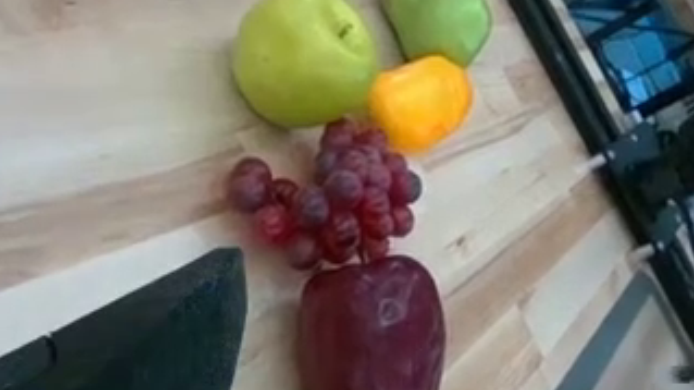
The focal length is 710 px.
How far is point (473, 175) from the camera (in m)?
0.538
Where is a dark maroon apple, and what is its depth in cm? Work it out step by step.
Location: (370, 347)
Endpoints: (299, 352), (442, 352)
Apparent size = 442 − 299 = 143 px
True size ≈ 6.4 cm
Depth = focal length × true size / apparent size = 710 × 6.4 / 143 = 31.8 cm
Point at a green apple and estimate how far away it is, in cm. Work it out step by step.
Location: (303, 51)
Endpoints: (239, 88), (363, 25)
Apparent size = √((363 − 239)² + (88 − 25)²) = 139 px
True size ≈ 7.4 cm
Depth = focal length × true size / apparent size = 710 × 7.4 / 139 = 37.8 cm
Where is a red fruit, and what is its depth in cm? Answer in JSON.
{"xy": [403, 221], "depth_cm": 37.4}
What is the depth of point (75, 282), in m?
0.264
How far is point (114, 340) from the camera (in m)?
0.073
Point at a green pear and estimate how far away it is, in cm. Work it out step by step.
Location: (438, 9)
Endpoints: (385, 14), (491, 27)
Apparent size = √((491 − 385)² + (27 − 14)²) = 107 px
True size ≈ 7.9 cm
Depth = focal length × true size / apparent size = 710 × 7.9 / 107 = 52.4 cm
